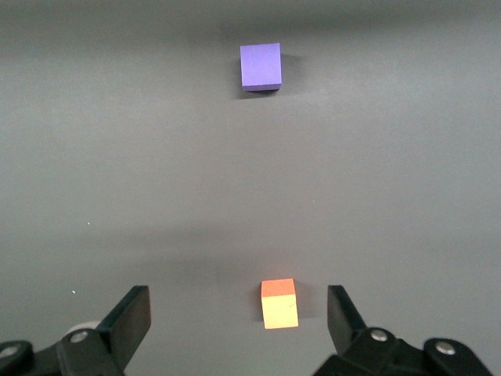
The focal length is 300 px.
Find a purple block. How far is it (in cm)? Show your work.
Position in the image: (260, 59)
Opposite edges: (259, 45), (262, 90)
Span in pixels = sqrt((262 - 259)**2 + (90 - 45)**2) = 45 px
Physical span ~ 6.7 cm
Distance from the camera = focal length * physical span / span in pixels = 300 * 6.7 / 45 = 44.7 cm
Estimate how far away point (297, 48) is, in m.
0.512
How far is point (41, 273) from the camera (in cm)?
60.4
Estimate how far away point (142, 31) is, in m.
0.517
